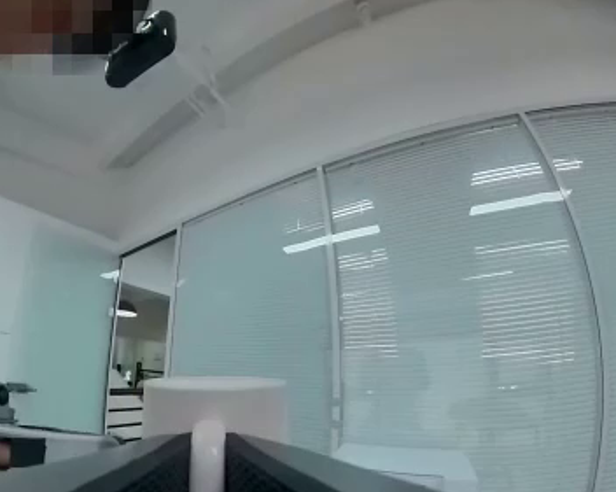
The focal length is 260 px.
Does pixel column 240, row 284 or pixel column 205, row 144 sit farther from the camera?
Pixel column 205, row 144

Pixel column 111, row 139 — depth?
2.37 m

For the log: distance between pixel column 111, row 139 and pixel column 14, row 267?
1.72 m

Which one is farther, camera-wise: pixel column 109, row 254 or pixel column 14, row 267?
Pixel column 109, row 254

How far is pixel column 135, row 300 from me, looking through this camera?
2.31 m

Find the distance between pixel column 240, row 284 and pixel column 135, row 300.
1.55 m

